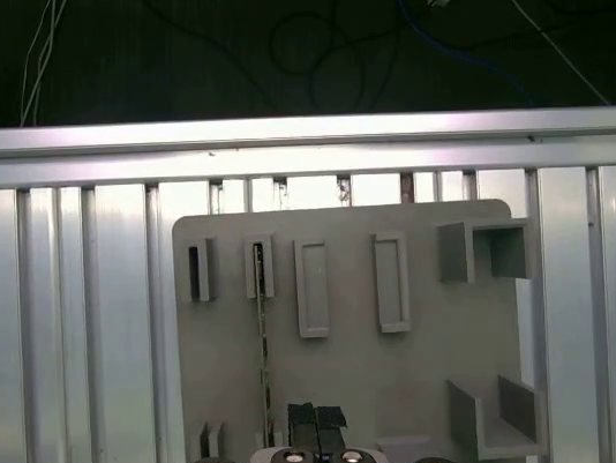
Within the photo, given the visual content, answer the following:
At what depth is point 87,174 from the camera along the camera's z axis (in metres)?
0.277

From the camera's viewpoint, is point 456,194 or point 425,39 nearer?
point 456,194

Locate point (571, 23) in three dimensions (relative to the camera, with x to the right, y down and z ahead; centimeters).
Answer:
(65.8, -51.9, 118.6)

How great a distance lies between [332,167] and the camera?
288mm

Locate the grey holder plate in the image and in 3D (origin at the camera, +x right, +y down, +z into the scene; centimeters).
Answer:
[425,368], at (7.1, 8.3, 27.8)

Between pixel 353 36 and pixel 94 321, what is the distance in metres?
1.043

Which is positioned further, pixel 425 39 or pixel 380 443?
pixel 425 39

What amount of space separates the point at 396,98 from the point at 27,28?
3.015 feet

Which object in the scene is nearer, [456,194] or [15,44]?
[456,194]

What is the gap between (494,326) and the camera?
28.3 cm

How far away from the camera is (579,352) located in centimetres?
29.4

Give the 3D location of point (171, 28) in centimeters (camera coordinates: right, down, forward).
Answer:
(-33.3, -49.4, 110.7)

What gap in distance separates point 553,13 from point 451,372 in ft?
4.006

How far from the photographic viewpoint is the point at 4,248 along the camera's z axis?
270mm

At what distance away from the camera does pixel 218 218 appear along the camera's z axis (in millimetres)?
274

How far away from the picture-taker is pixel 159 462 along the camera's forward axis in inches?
10.70

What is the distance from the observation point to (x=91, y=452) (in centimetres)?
26.8

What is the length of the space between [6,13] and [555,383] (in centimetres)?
135.3
